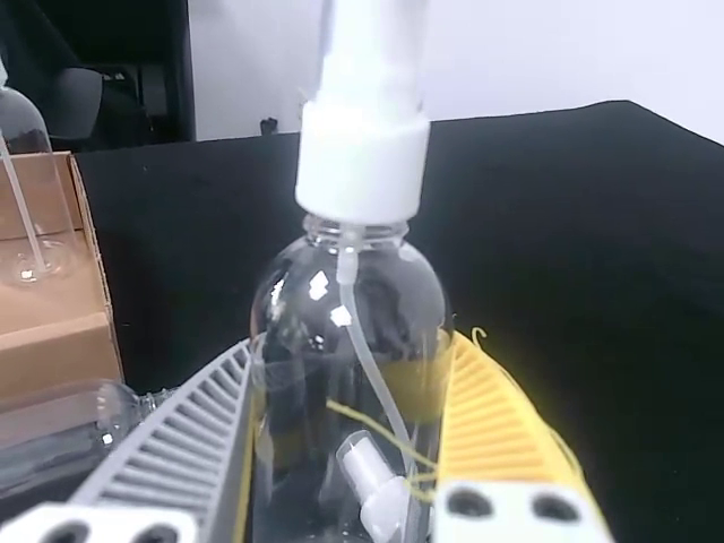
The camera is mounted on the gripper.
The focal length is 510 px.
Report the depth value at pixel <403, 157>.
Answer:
Seen from the camera, pixel <403, 157> lies at a depth of 0.088m.
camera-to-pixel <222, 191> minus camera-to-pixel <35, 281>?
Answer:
Relative to the camera, pixel <222, 191> is deeper than pixel <35, 281> by 0.135m.
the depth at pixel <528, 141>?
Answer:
The distance between the camera and pixel <528, 141> comes out to 0.568m.
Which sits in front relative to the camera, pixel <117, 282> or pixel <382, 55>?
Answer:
Comparing pixel <117, 282> with pixel <382, 55>, the nearer to the camera is pixel <382, 55>.
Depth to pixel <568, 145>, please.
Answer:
From the look of it, pixel <568, 145> is 0.571m from the camera.
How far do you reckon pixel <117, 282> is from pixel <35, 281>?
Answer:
Taking depth into account, pixel <117, 282> and pixel <35, 281> are 0.043m apart.
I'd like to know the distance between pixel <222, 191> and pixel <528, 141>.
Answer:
The direct distance between pixel <222, 191> and pixel <528, 141> works out to 0.348m.
